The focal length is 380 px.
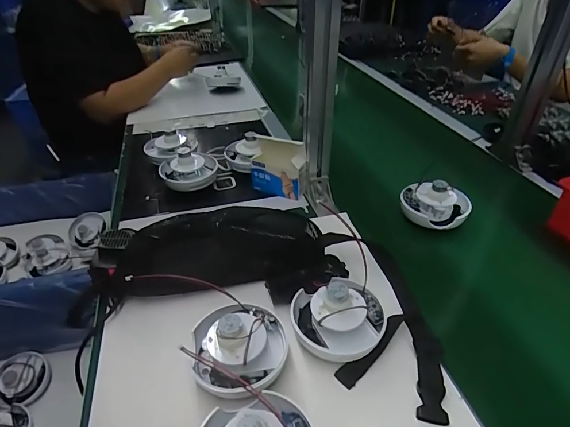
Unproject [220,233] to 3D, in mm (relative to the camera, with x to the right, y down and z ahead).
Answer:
(-89, 27, 523)

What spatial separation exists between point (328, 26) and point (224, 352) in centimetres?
45.3

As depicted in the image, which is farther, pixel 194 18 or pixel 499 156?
pixel 194 18

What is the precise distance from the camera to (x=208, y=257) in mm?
513

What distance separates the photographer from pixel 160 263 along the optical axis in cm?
49.9

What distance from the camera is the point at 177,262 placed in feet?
1.622

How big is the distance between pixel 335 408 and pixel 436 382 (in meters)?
0.111

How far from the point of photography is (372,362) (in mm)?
421

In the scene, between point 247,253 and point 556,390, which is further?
point 556,390

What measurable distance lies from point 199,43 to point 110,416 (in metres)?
1.553

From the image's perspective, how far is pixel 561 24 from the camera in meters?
0.640

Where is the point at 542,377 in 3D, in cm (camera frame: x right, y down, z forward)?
(50.2, 32.0, 74.0)

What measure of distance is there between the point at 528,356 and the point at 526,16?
116.4cm

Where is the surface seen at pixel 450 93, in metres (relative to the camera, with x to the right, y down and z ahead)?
(0.473, -0.343, 1.081)

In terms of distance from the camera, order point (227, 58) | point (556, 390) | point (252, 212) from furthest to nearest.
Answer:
point (227, 58) > point (556, 390) > point (252, 212)

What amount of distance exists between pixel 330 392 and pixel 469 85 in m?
1.169

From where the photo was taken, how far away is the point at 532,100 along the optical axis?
2.387ft

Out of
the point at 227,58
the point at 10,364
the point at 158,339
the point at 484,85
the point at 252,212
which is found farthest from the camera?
the point at 227,58

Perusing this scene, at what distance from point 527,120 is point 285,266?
57.9 centimetres

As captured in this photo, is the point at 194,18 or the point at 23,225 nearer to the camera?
the point at 23,225

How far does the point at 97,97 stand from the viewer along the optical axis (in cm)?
99.3

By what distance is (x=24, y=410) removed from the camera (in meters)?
0.761

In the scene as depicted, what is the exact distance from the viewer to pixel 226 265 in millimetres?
517
